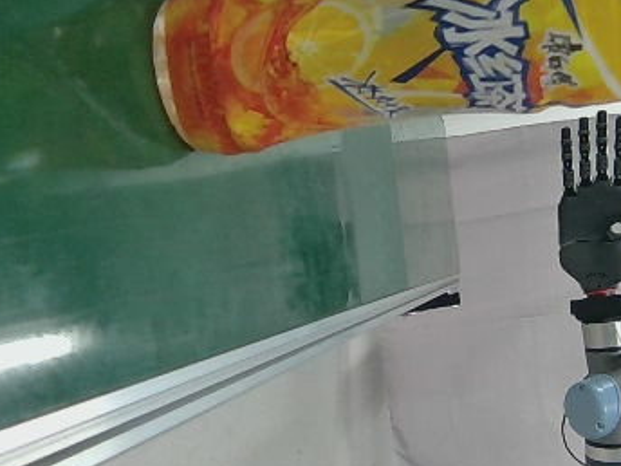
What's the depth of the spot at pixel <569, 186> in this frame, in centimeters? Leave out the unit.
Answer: 127.7
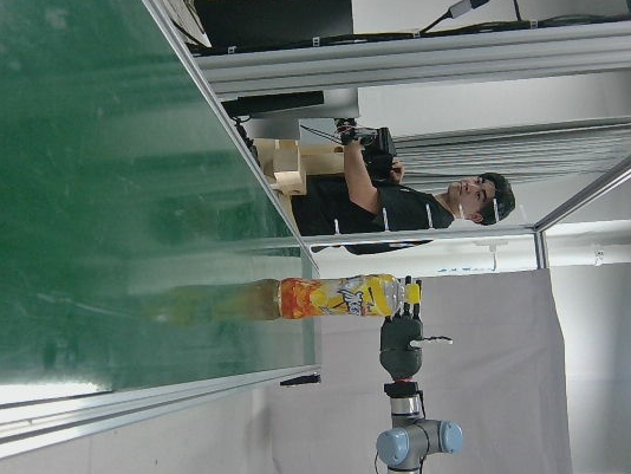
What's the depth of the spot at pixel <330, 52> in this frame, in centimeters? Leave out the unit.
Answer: 73.3
